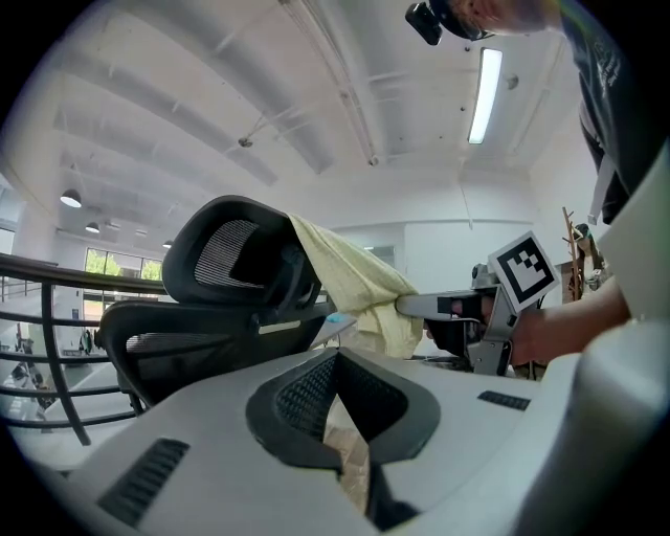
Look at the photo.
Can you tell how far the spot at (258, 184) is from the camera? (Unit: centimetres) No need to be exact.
That's 351 cm.
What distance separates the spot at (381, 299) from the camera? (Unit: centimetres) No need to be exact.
That's 20 cm.
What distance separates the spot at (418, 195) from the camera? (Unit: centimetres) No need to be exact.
I'd say 223 cm.
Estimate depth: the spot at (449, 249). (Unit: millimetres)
2025 mm.
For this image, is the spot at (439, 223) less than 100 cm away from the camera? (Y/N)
N
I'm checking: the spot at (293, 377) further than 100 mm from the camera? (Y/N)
N
